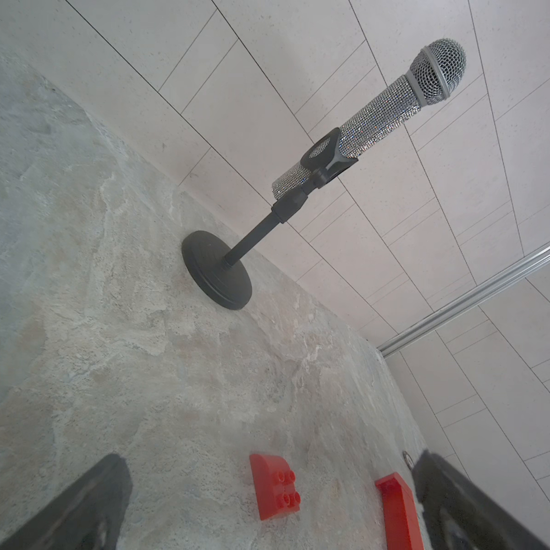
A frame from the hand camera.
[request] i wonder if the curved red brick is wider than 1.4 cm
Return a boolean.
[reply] True
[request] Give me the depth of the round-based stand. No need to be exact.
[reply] 37 cm
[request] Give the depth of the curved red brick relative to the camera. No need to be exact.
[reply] 25 cm
